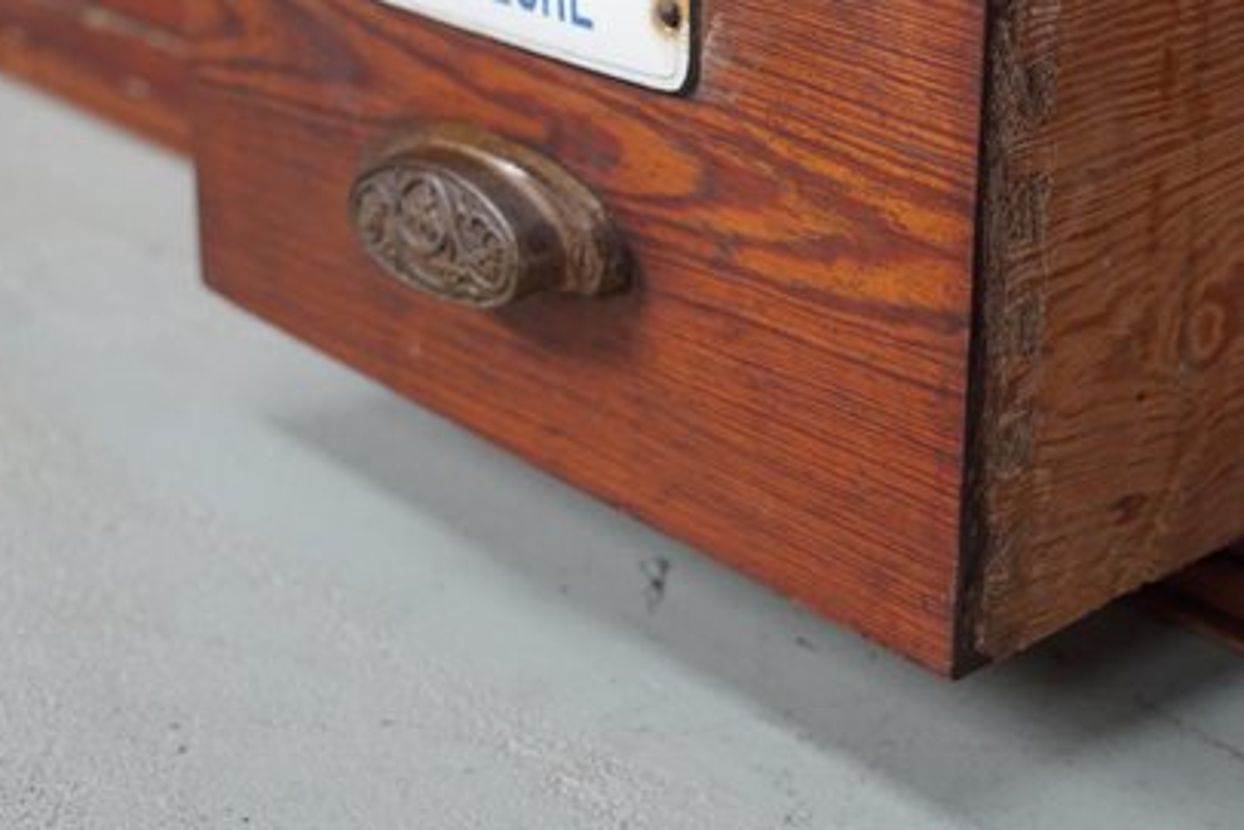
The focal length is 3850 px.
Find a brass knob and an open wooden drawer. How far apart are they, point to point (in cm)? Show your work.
Brass knob: at (482, 218), depth: about 86.1 cm
Open wooden drawer: at (834, 99), depth: about 79.1 cm
Offset across the image: about 8.1 cm
Depth offset = 86.1 - 79.1 = 7.0 cm
Distance = sqrt(offset across the image^2 + depth offset^2) = sqrt(8.1^2 + 7.0^2) = 10.7 cm
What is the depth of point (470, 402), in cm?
91.9
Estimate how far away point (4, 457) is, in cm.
100.7
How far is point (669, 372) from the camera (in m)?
0.855
